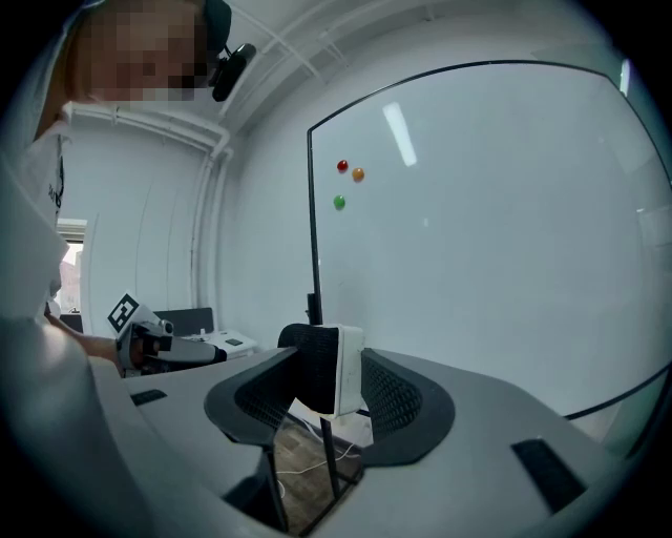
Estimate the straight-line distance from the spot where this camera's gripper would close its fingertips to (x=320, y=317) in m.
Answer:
0.31

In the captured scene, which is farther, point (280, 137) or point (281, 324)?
point (280, 137)

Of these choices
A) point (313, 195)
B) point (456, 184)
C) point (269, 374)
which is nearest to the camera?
point (269, 374)

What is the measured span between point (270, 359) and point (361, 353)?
0.193 feet

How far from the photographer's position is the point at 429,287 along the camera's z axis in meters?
0.26

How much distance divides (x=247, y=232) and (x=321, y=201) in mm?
1322

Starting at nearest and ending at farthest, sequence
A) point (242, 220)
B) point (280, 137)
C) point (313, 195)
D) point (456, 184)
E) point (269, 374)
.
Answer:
point (269, 374), point (456, 184), point (313, 195), point (280, 137), point (242, 220)

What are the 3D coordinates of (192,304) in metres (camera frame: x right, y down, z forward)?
(-1.347, 0.317, 1.204)

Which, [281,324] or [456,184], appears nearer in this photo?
[456,184]

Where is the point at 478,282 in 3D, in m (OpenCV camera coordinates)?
(0.241, 0.019, 0.210)

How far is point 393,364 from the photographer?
0.08m

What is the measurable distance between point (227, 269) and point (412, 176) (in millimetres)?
1850

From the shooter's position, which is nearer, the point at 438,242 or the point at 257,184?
the point at 438,242

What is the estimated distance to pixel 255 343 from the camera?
1.10 meters

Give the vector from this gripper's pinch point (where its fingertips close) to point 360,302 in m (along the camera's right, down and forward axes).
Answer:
(0.066, 0.016, 0.235)

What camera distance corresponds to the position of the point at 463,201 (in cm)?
22.1

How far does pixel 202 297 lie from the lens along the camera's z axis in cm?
131.0

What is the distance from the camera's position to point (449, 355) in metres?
0.23

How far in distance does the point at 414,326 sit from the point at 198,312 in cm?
172.0

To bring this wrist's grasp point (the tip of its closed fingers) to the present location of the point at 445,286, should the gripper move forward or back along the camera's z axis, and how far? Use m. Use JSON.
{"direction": "forward", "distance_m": 0.136}

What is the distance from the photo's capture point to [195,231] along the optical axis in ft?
4.26

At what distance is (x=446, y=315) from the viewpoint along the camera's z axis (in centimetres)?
23.9

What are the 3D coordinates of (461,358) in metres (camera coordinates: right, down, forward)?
(0.228, 0.157, 0.215)

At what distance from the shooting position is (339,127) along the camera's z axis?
1.266 feet

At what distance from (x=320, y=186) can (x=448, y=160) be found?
32.4 cm

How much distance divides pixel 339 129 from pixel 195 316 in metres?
1.74

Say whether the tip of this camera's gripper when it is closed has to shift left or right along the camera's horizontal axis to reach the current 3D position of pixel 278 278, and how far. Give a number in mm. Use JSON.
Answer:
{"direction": "left", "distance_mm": 381}
